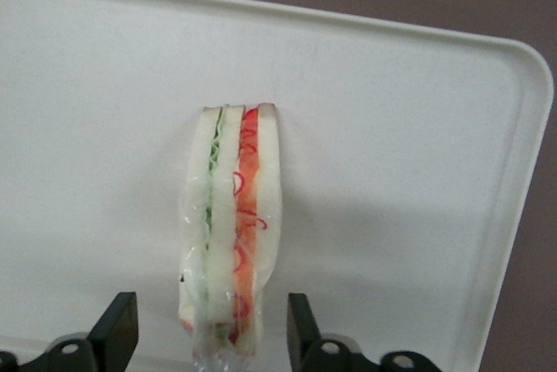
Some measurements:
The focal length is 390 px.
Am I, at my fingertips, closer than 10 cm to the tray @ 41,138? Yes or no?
No
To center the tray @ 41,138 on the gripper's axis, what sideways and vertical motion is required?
11.9 cm left, then 6.6 cm up
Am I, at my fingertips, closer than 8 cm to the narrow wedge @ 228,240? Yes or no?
Yes
